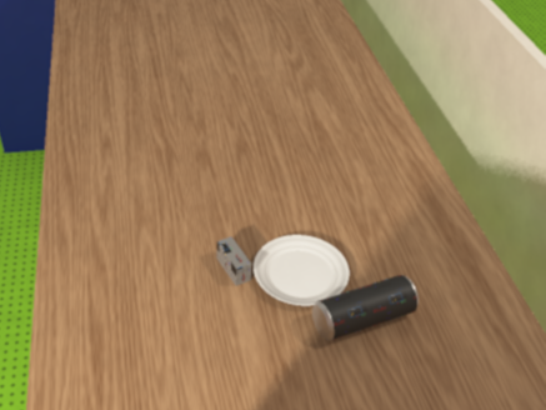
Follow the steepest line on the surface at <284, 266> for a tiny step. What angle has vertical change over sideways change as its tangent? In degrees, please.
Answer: Approx. 0°
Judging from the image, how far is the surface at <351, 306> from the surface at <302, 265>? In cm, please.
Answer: Approx. 13 cm
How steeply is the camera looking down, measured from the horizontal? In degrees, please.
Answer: Approx. 42°
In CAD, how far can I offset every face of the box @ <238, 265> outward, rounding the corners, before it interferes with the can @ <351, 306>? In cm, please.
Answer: Approx. 10 cm
